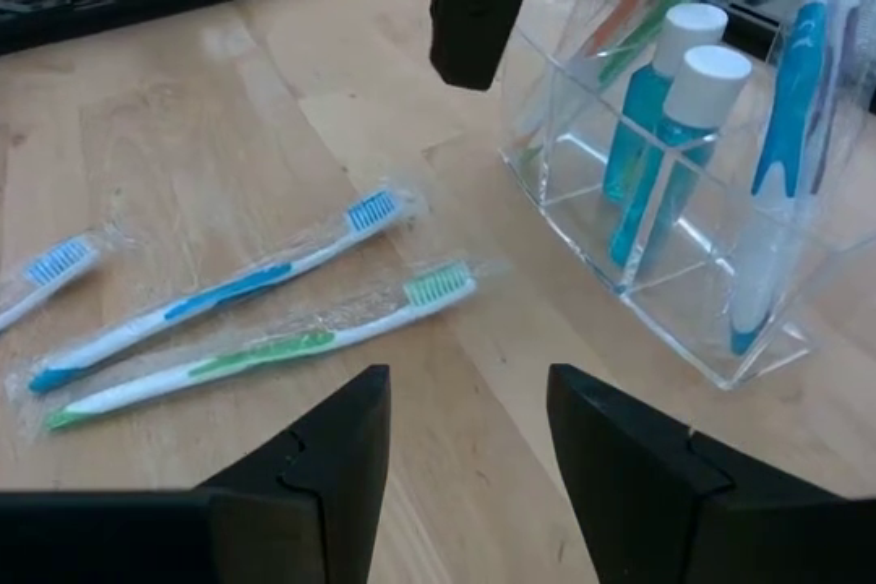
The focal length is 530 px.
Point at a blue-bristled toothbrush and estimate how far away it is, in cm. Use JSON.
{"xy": [373, 213], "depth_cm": 26.3}
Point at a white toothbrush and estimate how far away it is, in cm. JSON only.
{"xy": [70, 258], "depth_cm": 25.4}
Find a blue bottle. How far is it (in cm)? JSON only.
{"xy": [691, 25], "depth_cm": 19.4}
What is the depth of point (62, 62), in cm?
42.5
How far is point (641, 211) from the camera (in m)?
0.225
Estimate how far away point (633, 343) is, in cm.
22.0
